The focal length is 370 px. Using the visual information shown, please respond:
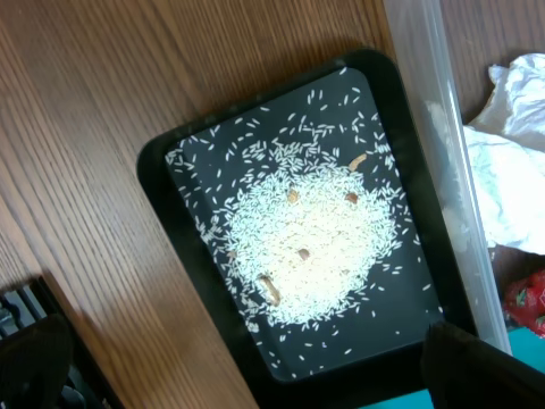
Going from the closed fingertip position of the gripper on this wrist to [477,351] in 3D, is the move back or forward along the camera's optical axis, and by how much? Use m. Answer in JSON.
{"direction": "back", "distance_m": 0.017}

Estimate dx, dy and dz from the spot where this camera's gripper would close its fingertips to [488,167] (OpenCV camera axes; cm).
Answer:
(14.4, -5.7, 14.6)

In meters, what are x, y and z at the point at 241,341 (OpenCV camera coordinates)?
(-0.030, 0.127, 0.342)

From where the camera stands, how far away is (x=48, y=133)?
284 mm

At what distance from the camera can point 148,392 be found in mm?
364

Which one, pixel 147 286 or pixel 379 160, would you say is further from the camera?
pixel 147 286

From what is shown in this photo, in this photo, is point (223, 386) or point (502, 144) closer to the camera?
point (502, 144)

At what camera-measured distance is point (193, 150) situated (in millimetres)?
292

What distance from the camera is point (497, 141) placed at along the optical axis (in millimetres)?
240

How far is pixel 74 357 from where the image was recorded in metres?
0.33

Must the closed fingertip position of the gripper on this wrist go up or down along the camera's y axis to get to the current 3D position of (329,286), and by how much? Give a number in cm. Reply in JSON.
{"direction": "down", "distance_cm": 3.9}

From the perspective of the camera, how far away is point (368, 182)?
301mm

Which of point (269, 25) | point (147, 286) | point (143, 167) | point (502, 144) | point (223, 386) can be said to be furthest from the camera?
point (223, 386)

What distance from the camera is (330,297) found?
0.33 metres

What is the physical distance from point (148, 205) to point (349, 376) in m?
0.24

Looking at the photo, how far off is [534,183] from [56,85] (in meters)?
0.35

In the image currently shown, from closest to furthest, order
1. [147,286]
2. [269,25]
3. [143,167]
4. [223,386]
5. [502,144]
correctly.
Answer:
[502,144]
[269,25]
[143,167]
[147,286]
[223,386]

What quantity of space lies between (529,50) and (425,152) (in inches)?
4.96

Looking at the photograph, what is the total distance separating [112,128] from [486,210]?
0.929ft

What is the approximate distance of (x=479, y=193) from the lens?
0.25 metres

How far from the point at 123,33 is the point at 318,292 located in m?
0.26

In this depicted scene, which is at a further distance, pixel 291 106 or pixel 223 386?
pixel 223 386

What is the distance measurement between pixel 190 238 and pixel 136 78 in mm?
134

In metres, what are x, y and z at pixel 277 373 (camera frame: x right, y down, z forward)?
(0.004, 0.162, 0.356)

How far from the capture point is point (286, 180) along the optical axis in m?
0.30

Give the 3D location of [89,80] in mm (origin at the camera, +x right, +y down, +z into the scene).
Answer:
(-140, -95, 272)

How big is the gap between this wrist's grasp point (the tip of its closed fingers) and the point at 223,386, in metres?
0.31
